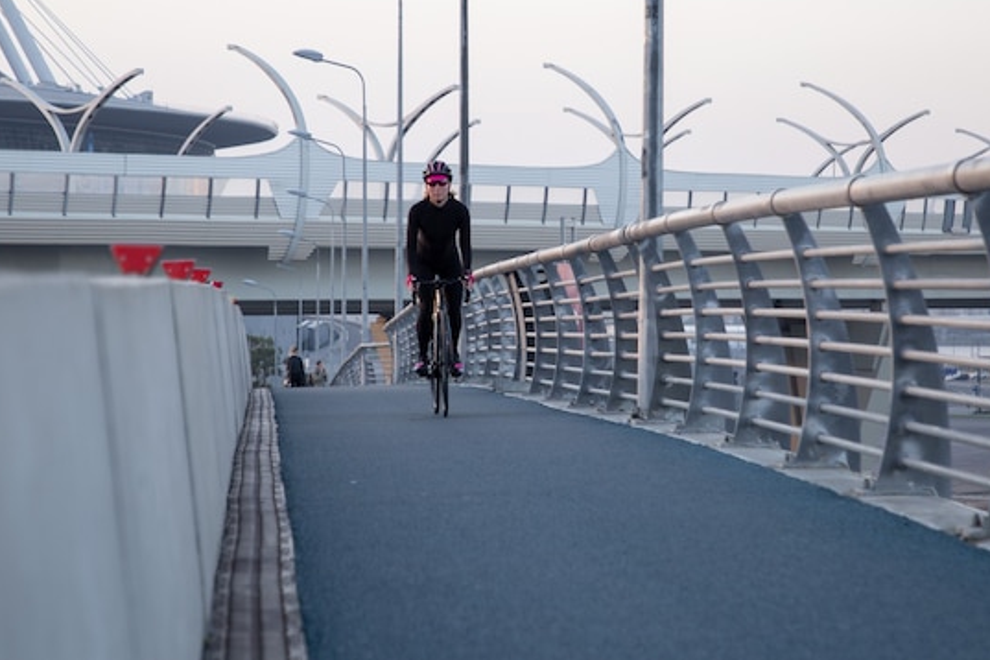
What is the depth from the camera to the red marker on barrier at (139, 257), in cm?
432.8
